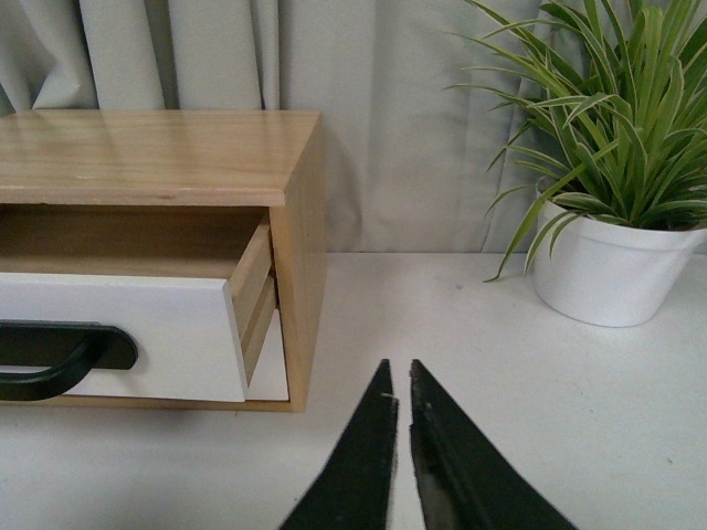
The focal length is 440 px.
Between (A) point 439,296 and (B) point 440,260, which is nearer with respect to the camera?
(A) point 439,296

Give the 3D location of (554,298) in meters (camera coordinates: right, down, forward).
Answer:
(0.242, 0.034, 0.530)

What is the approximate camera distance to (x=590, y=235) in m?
0.455

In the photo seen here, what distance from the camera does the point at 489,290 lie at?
570mm

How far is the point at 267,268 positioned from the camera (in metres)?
0.302

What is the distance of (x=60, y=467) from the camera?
348mm

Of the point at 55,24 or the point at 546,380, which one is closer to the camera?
the point at 546,380

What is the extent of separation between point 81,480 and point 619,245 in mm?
528

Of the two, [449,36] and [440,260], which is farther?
[440,260]

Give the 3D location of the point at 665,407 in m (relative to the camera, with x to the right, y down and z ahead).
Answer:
(0.289, 0.128, 0.404)

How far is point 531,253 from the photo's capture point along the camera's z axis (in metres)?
0.432

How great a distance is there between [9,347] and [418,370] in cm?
23.8

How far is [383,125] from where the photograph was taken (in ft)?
1.821

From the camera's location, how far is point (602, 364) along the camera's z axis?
1.493 ft

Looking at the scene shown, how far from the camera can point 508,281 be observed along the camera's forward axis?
1.937 ft

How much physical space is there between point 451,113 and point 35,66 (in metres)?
0.505

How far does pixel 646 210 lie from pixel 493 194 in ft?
0.621
